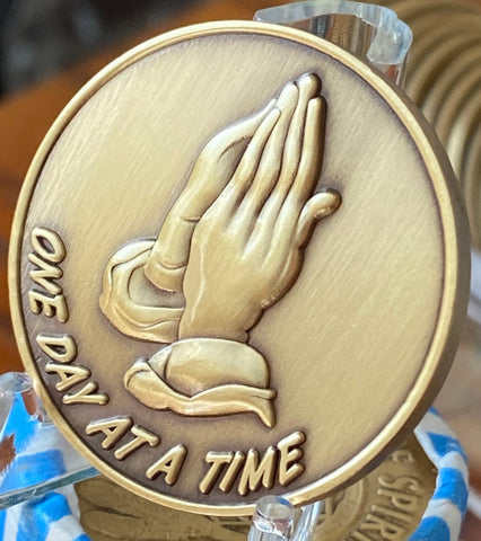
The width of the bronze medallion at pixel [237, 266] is 3 cm.
